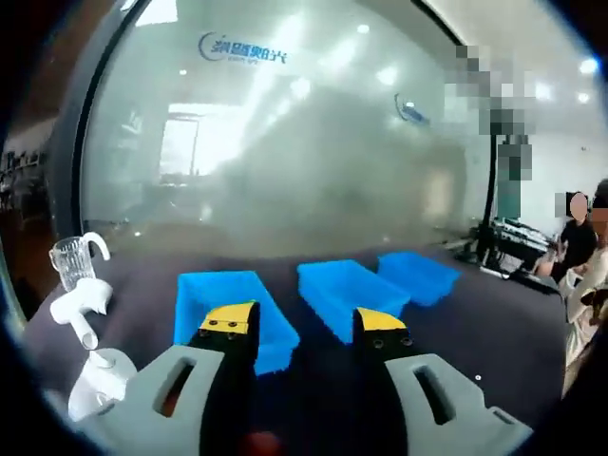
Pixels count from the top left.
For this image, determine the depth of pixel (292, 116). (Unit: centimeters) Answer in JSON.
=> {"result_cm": 46}
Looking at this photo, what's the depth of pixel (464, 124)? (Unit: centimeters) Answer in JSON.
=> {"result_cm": 86}
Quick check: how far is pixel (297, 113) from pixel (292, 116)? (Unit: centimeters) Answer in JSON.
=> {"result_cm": 2}
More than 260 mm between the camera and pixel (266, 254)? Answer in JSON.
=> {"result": true}
